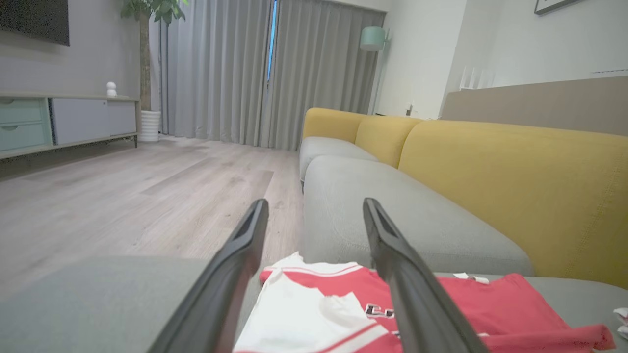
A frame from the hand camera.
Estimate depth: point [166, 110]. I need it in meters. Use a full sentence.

The camera sees point [166, 110] at a depth of 3.32 m.

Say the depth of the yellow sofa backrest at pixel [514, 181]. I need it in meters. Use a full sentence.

The yellow sofa backrest at pixel [514, 181] appears at a camera distance of 0.74 m.

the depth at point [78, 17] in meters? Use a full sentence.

Looking through the camera, point [78, 17] is about 1.86 m away.

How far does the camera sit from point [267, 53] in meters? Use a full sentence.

Along the camera's viewing axis, point [267, 53] is 3.25 m out.

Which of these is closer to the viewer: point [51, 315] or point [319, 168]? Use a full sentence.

In the depth comparison of point [51, 315] and point [319, 168], the closer one is point [51, 315].

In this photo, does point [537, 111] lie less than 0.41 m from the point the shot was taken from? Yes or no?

No.

